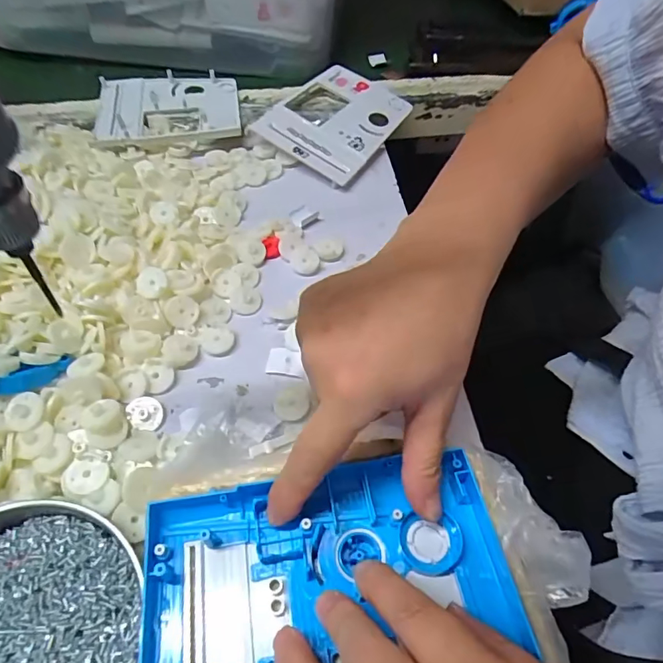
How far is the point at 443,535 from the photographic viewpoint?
235 millimetres

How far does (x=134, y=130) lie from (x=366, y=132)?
0.229 metres

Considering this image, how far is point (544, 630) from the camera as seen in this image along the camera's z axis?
0.205 metres

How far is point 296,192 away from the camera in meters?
0.433

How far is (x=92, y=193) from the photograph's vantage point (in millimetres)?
392

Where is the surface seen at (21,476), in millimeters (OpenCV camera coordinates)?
(-177, 83, 269)

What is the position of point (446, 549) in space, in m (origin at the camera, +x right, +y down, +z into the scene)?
(0.056, 0.107, 0.231)

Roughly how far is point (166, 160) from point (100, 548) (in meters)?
0.357

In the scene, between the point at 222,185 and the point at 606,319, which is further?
the point at 606,319

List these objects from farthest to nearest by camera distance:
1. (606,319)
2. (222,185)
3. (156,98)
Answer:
(606,319) → (156,98) → (222,185)

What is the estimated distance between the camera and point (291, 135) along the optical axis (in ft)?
1.485

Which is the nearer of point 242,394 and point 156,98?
point 242,394

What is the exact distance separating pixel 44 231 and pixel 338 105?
0.310 meters

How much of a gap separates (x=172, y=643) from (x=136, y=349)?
0.178m

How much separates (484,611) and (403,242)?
0.174 metres

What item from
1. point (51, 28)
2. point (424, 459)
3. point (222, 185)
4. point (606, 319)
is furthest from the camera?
point (606, 319)

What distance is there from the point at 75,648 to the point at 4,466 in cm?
11.0

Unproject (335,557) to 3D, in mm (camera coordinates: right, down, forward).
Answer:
(2, 110, 230)

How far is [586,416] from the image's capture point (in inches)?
13.21

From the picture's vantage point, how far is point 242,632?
0.700ft

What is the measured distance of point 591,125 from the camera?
0.289 meters

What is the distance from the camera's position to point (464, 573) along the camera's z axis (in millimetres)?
224
